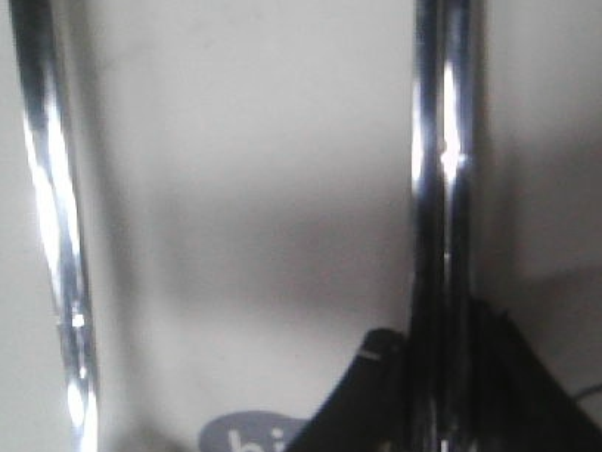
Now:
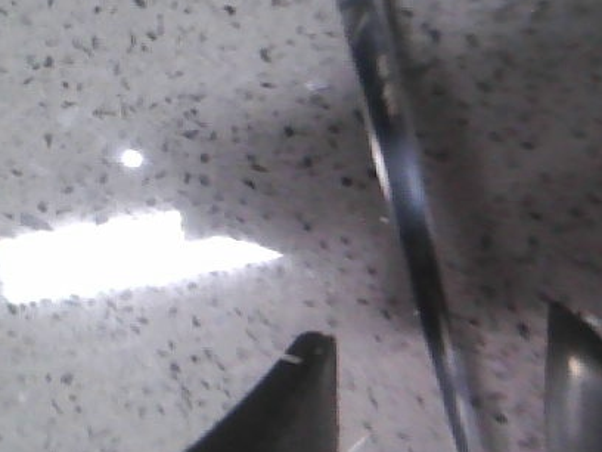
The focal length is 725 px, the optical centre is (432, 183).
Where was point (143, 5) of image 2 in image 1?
out of view
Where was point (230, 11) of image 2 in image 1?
out of view
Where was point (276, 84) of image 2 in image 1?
out of view
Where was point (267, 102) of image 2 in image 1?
out of view
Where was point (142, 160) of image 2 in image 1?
out of view
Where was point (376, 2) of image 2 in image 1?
out of view
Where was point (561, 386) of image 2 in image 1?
on the gripper
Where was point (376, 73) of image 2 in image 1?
out of view
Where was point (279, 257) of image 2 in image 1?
out of view
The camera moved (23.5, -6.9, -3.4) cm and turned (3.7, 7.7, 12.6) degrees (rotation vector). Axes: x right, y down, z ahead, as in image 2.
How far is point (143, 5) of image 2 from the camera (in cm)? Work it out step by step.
Match in image 1: out of view, so can't triangulate
Depth ≈ 13.5 cm
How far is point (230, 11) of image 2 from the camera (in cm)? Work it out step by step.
Match in image 1: out of view, so can't triangulate
Depth ≈ 13.6 cm
